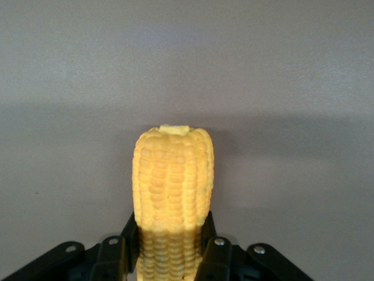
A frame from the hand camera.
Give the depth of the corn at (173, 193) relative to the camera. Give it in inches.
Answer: Looks like 4.8 in.
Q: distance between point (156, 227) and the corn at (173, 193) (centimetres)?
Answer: The distance is about 2.3 cm.
